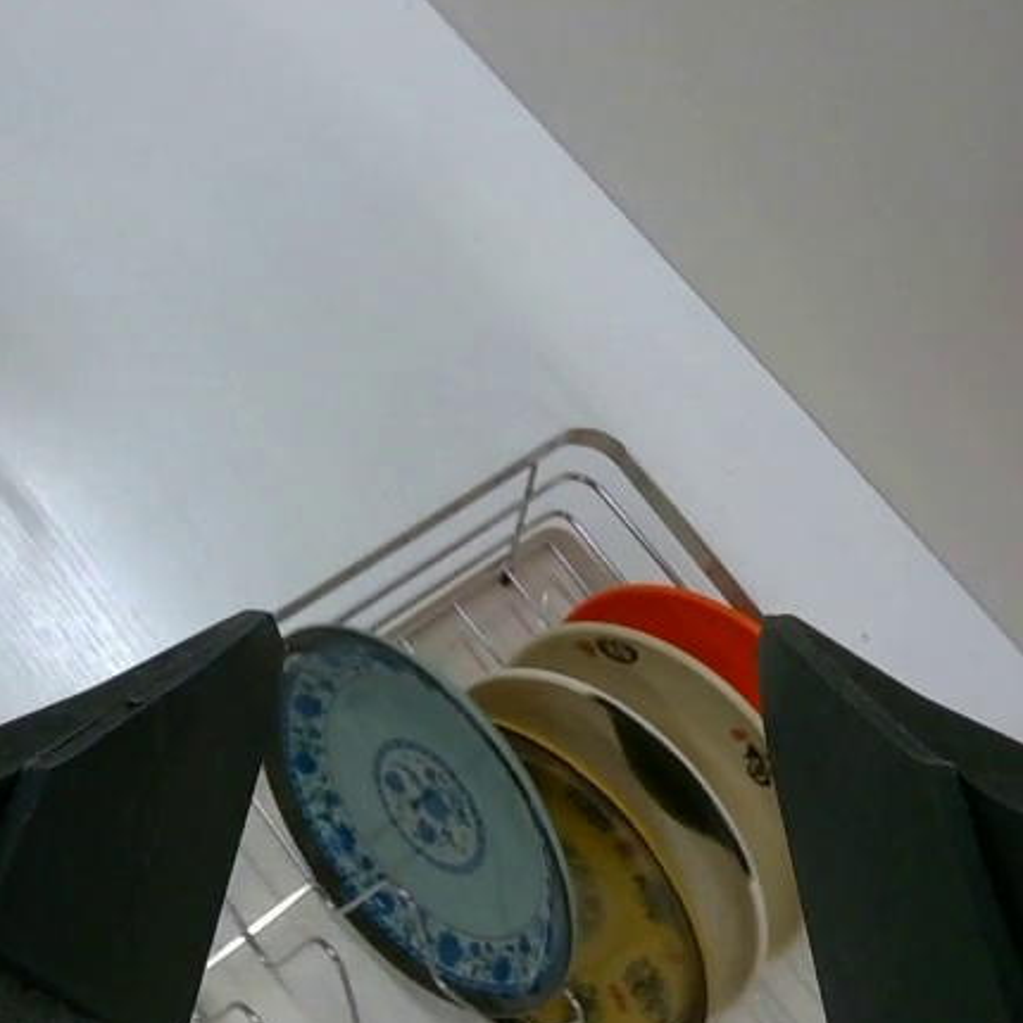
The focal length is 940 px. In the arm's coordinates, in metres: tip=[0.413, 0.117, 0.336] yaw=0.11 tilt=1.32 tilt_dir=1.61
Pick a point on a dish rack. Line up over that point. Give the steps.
Dish rack: pixel (305, 1012)
Spot straight below the gripper: (374, 812)
Gap right in the picture ~ -0.014 m
Gap up in the picture ~ -0.070 m
Picture right, in the arm's axes = (cos(yaw), sin(yaw)) = (cos(0.11), sin(0.11)) = (0.994, 0.110)
Picture up, in the arm's axes = (-sin(yaw), cos(yaw)) = (-0.110, 0.994)
Move = gap right * picture right + gap up * picture up = -0.014 * (0.994, 0.110) + (-0.070) * (-0.110, 0.994) = (-0.006, -0.071) m
Target = tip + move = (0.413, 0.117) + (-0.006, -0.071) = (0.407, 0.046) m
Distance to move = sqrt((-0.006)**2 + (-0.071)**2) = 0.071 m
Lined up to begin with (within 0.02 m)? 0.071 >= 0.02, so no
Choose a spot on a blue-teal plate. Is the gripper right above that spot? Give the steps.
Blue-teal plate: pixel (400, 791)
Spot straight below the gripper: (374, 812)
Gap right in the picture ~ 0.008 m
Gap up in the picture ~ 0.006 m
Picture right, in the arm's axes = (cos(yaw), sin(yaw)) = (cos(0.11), sin(0.11)) = (0.994, 0.110)
Picture up, in the arm's axes = (-sin(yaw), cos(yaw)) = (-0.110, 0.994)
Move = gap right * picture right + gap up * picture up = 0.008 * (0.994, 0.110) + 0.006 * (-0.110, 0.994) = (0.007, 0.007) m
Target = tip + move = (0.413, 0.117) + (0.007, 0.007) = (0.420, 0.124) m
Distance to move = sqrt(0.007**2 + 0.007**2) = 0.010 m
Lined up (within 0.02 m)? 0.010 < 0.02, so yes
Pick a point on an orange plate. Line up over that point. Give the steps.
Orange plate: pixel (698, 624)
Spot straight below the gripper: (374, 812)
Gap right in the picture ~ 0.106 m
Gap up in the picture ~ 0.063 m
Picture right, in the arm's axes = (cos(yaw), sin(yaw)) = (cos(0.11), sin(0.11)) = (0.994, 0.110)
Picture up, in the arm's axes = (-sin(yaw), cos(yaw)) = (-0.110, 0.994)
Move = gap right * picture right + gap up * picture up = 0.106 * (0.994, 0.110) + 0.063 * (-0.110, 0.994) = (0.098, 0.074) m
Target = tip + move = (0.413, 0.117) + (0.098, 0.074) = (0.511, 0.191) m
Distance to move = sqrt(0.098**2 + 0.074**2) = 0.123 m
Lined up to begin with (within 0.02 m)? 0.123 >= 0.02, so no
